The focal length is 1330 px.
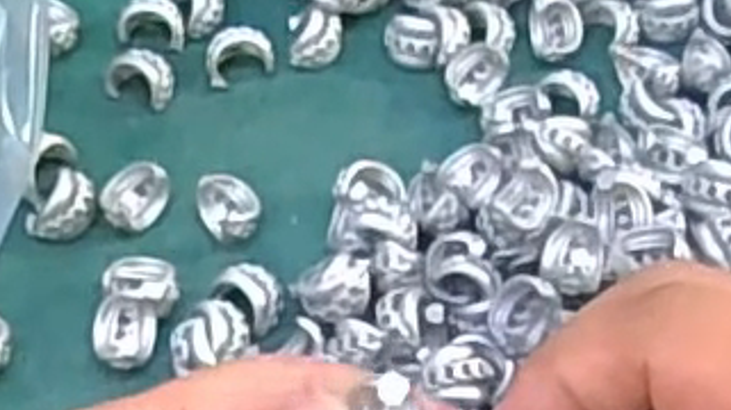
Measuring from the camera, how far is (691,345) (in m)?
0.197

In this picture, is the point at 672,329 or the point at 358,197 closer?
the point at 672,329

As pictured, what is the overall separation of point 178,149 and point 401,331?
0.280ft

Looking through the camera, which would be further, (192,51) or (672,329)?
(192,51)

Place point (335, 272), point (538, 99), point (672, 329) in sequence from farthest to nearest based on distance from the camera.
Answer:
point (538, 99)
point (335, 272)
point (672, 329)

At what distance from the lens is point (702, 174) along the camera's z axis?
12.46 inches

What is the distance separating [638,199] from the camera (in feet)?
1.033

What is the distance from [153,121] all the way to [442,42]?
0.080 metres

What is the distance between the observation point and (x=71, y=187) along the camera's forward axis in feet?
1.070

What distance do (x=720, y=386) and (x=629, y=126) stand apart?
0.492 ft

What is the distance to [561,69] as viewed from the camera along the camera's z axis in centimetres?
35.1

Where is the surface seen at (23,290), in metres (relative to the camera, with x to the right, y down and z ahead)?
(-0.081, 0.020, 0.319)

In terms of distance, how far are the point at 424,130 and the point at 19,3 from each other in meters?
0.118

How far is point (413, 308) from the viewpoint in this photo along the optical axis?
0.304m

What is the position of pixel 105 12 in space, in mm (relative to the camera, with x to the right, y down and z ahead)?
(-72, -54, 370)

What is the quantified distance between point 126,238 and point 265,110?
5.2cm

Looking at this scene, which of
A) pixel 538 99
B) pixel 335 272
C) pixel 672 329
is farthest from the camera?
pixel 538 99

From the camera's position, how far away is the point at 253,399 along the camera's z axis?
21.8cm

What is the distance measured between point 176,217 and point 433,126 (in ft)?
0.234

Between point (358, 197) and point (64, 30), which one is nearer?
point (358, 197)

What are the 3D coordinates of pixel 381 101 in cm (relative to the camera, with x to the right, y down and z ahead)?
(0.4, -2.8, 35.6)

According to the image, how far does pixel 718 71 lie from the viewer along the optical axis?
34.4 centimetres

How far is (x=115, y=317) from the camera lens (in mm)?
310
